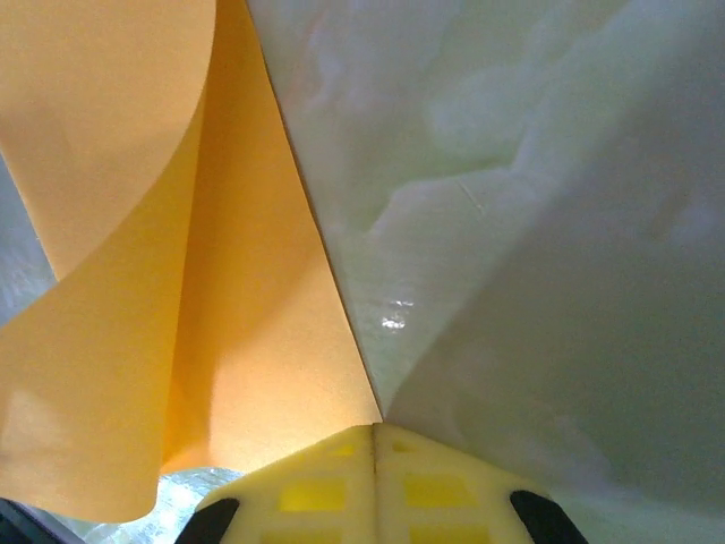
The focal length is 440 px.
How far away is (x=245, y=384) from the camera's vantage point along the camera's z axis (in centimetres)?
10.8

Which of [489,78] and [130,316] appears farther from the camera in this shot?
[130,316]

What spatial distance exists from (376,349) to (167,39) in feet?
0.23

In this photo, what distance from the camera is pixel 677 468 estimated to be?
6.3 cm

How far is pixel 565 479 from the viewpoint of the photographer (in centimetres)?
7.3

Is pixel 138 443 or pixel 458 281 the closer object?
pixel 458 281

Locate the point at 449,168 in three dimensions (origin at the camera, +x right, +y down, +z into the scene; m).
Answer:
(0.012, -0.015, 0.064)

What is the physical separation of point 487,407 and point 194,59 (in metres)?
0.08

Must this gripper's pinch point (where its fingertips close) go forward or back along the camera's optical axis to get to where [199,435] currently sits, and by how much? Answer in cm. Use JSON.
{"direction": "forward", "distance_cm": 3.4}

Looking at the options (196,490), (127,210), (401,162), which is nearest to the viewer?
(401,162)

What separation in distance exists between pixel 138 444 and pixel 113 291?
0.144 ft

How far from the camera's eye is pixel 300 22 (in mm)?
68

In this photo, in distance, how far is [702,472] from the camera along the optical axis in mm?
61

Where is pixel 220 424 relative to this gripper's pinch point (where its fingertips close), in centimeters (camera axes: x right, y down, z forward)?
(-4.1, 0.5, 2.7)

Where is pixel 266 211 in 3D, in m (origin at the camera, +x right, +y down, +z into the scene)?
(-0.019, -0.012, 0.085)

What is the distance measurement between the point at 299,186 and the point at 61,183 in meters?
0.09

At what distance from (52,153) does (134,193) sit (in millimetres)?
35

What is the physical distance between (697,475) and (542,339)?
28mm

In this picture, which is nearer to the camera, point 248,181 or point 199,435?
point 248,181

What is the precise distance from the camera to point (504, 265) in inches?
2.57

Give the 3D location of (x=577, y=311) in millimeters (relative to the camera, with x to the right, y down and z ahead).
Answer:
(30, 5, 62)

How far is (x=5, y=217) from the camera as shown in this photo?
159 mm

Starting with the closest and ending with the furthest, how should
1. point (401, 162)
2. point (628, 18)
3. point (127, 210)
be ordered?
point (628, 18), point (401, 162), point (127, 210)

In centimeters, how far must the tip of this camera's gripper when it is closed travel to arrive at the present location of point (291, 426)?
2.4

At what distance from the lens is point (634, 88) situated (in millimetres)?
49

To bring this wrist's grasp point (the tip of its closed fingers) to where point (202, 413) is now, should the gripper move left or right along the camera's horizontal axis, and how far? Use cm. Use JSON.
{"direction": "left", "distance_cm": 4.7}

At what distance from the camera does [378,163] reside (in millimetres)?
70
